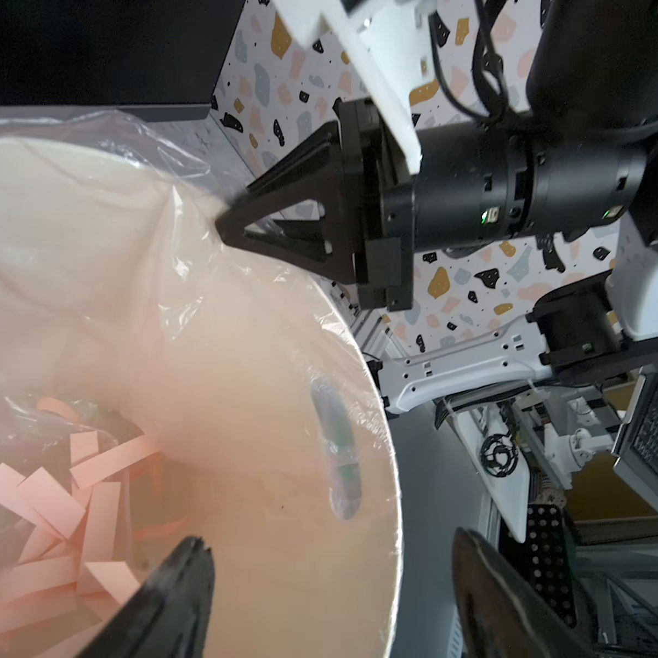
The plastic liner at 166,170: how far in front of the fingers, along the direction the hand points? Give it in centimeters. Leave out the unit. 11.8
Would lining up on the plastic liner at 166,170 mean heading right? no
